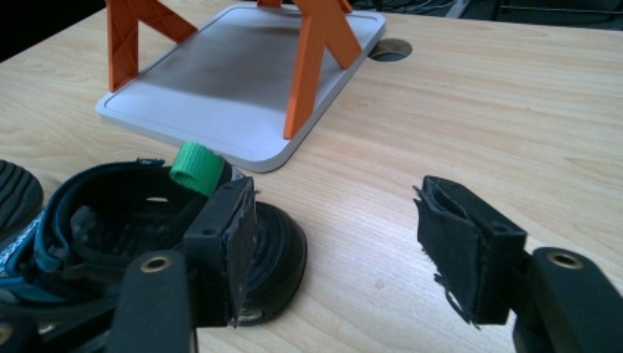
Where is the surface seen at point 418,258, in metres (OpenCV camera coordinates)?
(0.064, 0.049, 0.191)

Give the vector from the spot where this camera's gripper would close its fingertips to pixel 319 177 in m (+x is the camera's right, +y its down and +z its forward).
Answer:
(-0.002, -0.006, 0.131)

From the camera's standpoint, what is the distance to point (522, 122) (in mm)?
248

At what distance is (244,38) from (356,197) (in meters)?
0.273

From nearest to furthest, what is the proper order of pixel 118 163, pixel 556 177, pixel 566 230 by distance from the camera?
pixel 118 163 → pixel 566 230 → pixel 556 177

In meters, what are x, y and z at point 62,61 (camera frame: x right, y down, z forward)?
(-0.361, -0.167, 0.461)

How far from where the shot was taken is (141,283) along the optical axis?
0.198 ft

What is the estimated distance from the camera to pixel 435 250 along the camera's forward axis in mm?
92

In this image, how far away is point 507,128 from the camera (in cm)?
24.6

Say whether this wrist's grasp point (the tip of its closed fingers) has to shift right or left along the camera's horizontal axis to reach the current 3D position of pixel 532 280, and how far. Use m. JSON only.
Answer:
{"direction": "right", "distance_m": 0.035}

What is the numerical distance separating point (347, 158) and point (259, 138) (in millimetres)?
74

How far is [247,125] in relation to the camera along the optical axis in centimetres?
27.9

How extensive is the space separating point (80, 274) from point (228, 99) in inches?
8.16

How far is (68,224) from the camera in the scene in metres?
0.141

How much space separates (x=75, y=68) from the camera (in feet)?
1.440

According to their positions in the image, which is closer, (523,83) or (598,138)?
(598,138)

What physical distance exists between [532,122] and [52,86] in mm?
543

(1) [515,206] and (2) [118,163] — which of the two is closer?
(2) [118,163]

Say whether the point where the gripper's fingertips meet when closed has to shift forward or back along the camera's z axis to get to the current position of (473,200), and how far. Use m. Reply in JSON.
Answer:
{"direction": "back", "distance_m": 0.029}

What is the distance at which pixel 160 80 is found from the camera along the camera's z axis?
1.173 ft

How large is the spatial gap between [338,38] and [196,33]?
23.9cm

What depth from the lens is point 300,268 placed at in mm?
180

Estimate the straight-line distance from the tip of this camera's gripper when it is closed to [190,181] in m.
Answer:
0.063

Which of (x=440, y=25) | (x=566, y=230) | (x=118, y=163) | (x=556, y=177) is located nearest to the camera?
(x=118, y=163)

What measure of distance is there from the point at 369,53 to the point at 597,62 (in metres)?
0.203

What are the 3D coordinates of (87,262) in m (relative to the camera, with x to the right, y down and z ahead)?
(-0.097, 0.037, 0.137)
